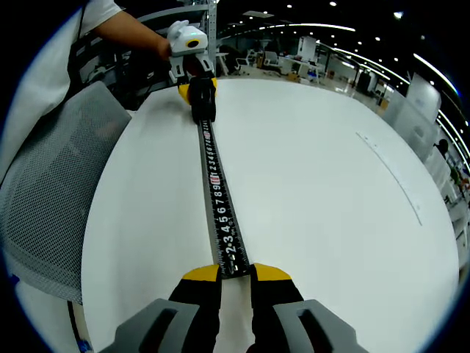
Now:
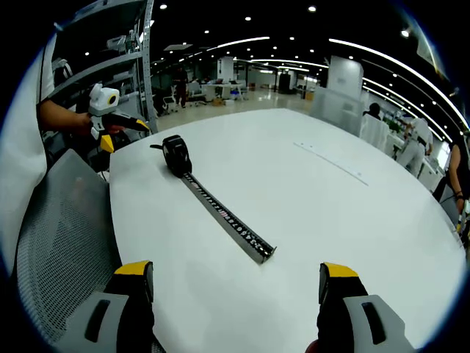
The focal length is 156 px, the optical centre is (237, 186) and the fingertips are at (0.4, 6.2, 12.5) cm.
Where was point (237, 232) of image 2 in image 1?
[212, 205]
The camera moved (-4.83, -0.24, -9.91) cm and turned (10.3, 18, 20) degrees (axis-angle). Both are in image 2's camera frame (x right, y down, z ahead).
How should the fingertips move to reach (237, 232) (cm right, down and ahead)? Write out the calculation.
In image 1: (212, 205)
Lens distortion: small
With the camera's turn undone = (212, 205) rotated by (-10.3, -18, -20) degrees = (171, 256)
Shift in x = 171 - 237 = -66 px
Pixels from centre = 171 - 237 = -66 px
Depth = (focal length × move right - pixels from centre × move ahead) / shift = (156 × (-4.83) - (-66) × (-9.91)) / (-66) = (-753.48 - 654.06) / (-66) = -1407.54 / (-66) = 21.3 cm
Right of the camera ≈ 0.1 cm
Down from the camera ≈ 6.6 cm
From the fingertips = (right, down, depth) - fingertips = (0.1, 6.6, 21.3) - (0.4, 6.2, 12.5) = (-0.3, 0.4, 8.8) cm
Would the fingertips close on that exact spot? no
